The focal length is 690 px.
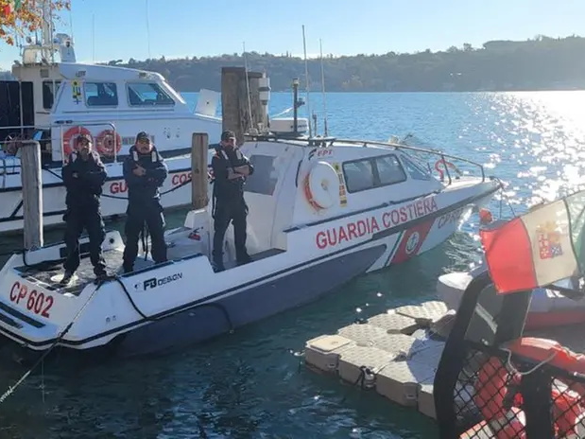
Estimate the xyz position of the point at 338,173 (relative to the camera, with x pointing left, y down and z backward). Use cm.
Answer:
(-67, -67, -1008)

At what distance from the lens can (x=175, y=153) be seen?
695 inches

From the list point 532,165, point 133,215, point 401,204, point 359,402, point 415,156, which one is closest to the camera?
point 359,402

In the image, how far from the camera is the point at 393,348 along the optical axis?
7652 mm

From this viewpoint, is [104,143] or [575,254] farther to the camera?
[104,143]

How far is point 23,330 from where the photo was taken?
7.35 metres

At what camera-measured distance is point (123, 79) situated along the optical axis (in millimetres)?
16542

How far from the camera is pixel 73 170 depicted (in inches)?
309

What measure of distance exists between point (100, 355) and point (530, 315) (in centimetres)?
490

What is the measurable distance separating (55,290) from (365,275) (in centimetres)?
485

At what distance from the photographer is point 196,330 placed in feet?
26.8

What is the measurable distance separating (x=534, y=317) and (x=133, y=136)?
11.3 meters

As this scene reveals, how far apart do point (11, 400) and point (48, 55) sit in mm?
11305

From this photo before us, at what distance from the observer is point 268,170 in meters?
9.81

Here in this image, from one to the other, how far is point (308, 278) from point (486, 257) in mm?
6646

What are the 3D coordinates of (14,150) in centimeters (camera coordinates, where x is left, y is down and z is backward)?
(601, -148, -1488)

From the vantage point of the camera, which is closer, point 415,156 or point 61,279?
point 61,279

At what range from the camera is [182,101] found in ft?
58.8

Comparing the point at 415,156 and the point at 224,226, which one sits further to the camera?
the point at 415,156

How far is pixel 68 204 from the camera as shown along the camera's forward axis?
8.04m

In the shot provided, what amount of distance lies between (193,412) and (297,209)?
3.44m

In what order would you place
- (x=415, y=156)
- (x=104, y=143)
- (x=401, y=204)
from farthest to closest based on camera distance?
1. (x=104, y=143)
2. (x=415, y=156)
3. (x=401, y=204)

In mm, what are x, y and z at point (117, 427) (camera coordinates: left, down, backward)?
(1650, 1957, -6499)
